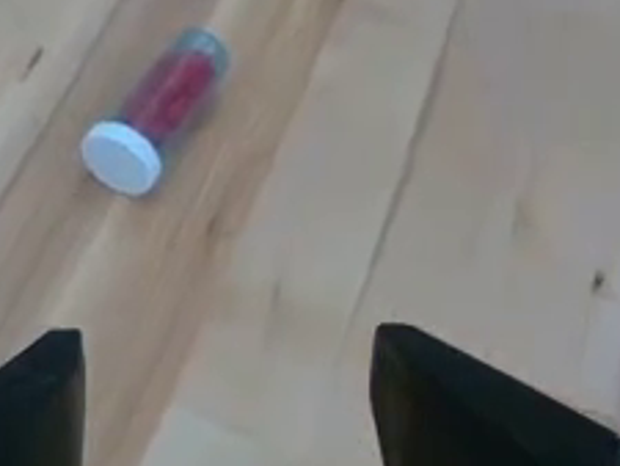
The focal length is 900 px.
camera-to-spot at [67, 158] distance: 29.6 cm
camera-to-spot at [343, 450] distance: 27.6 cm
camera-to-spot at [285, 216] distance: 31.1 cm
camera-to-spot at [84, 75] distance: 31.5 cm
